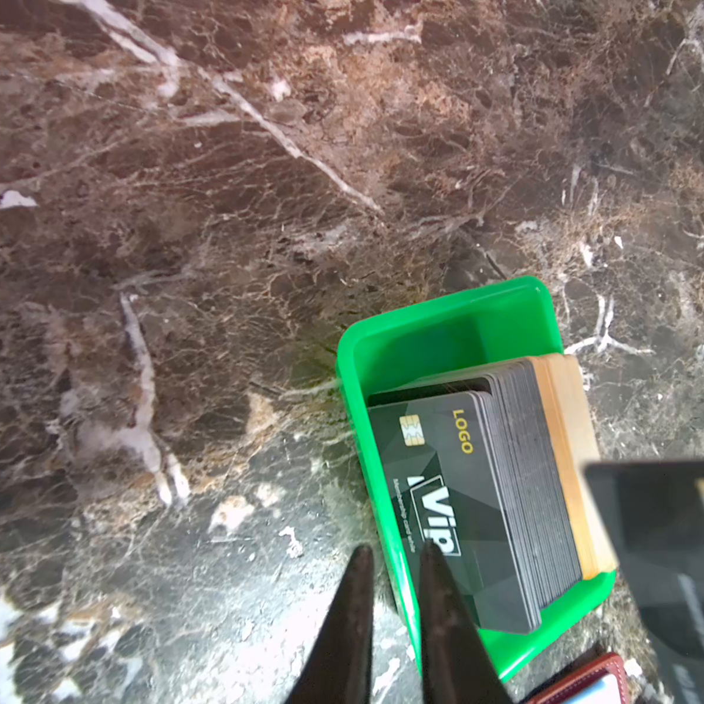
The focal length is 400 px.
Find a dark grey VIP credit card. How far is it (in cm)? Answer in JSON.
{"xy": [433, 446], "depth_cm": 14.8}
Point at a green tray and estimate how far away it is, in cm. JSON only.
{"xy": [493, 324], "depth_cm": 18.5}
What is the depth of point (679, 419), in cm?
26.0
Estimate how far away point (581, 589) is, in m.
0.164
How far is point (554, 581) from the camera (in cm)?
14.9
